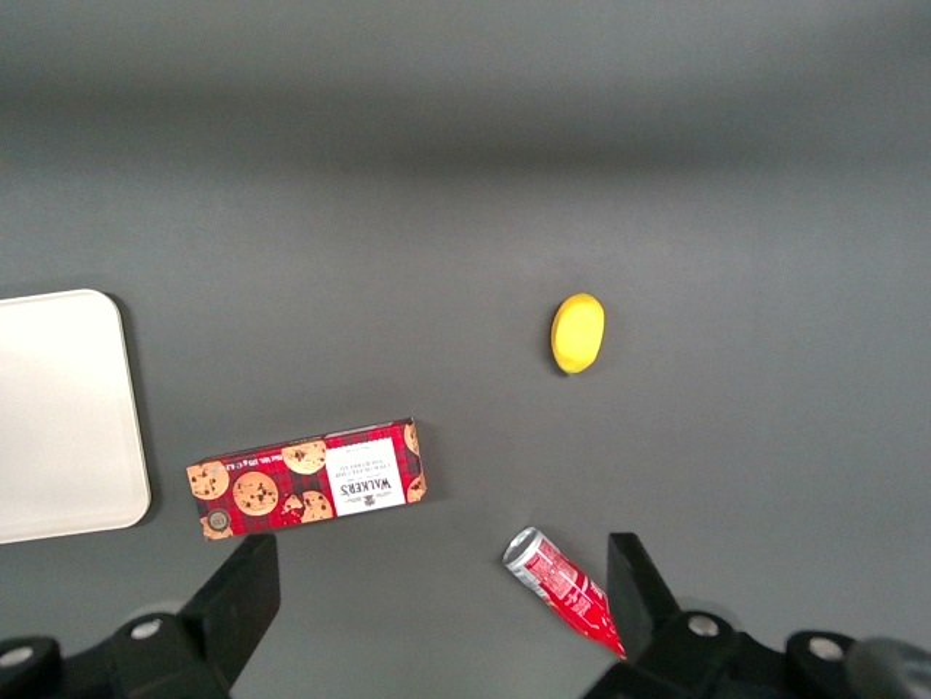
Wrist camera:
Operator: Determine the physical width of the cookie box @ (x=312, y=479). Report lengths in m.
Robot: My estimate is 0.082 metres.
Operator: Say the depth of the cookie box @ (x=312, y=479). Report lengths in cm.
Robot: I'd say 56.7 centimetres.
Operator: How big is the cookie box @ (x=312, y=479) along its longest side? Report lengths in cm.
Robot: I make the cookie box @ (x=312, y=479) about 22.2 centimetres.
